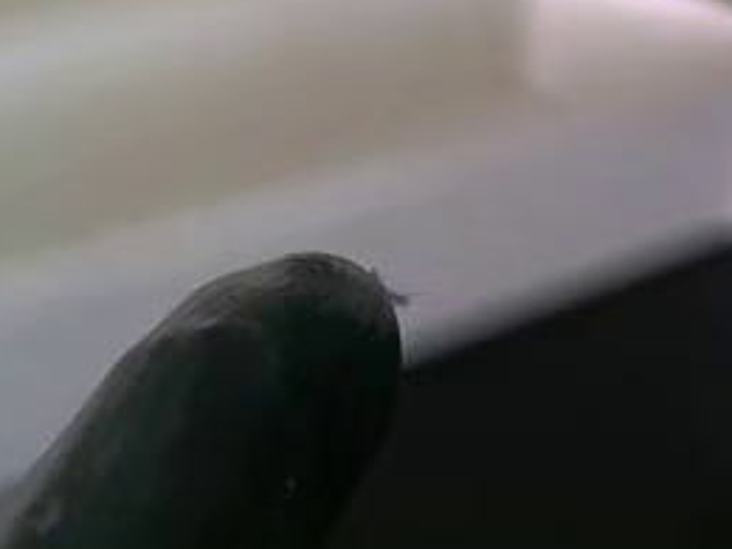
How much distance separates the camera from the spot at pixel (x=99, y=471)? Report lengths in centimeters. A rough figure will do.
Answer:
The spot at pixel (x=99, y=471) sits about 7 cm away.
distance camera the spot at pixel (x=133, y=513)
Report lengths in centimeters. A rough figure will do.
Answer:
Approximately 6 cm.
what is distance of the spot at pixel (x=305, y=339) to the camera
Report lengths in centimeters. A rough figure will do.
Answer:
Approximately 8 cm.
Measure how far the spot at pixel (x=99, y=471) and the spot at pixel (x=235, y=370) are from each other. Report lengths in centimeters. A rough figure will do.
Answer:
Approximately 1 cm.
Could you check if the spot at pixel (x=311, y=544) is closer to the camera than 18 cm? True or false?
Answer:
True
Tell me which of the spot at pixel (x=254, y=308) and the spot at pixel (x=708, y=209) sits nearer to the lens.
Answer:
The spot at pixel (x=254, y=308), I think.
